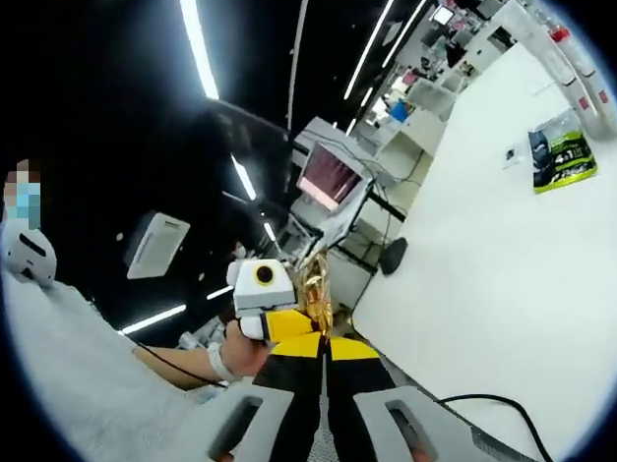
Q: How far does the camera sit from the surface at x=423, y=294? (Unit: mm) A rough figure will do. Digits only.
A: 283
Q: How far is the surface at x=269, y=90 from me, looking through this camera? (Unit: mm) A rough figure will do. Digits only.
A: 2718
Q: Quick one: depth of the surface at x=356, y=375? (Unit: mm) A rough figure will do. Digits only.
A: 65
Q: what is distance of the surface at x=210, y=319 to the camera
(Unit: mm) A rough figure will do. Digits only.
A: 4960
Q: Could you work out the distance between the surface at x=356, y=375 and the surface at x=437, y=320? (Unit: mm) A rough figure will do. Digits only.
A: 222
Q: What's the camera depth reading for the surface at x=276, y=152? (Unit: mm) A rough figure will do. Digits only.
A: 711
Q: When you look at this photo, can you tell me which of the two, the surface at x=156, y=237 or the surface at x=437, y=320, is positioned farther away from the camera that took it?
A: surface at x=156, y=237
Q: Measure the surface at x=269, y=90 to the surface at x=423, y=294, straight line. (Unit: mm) A rough figure will do. Digits only.
A: 3469
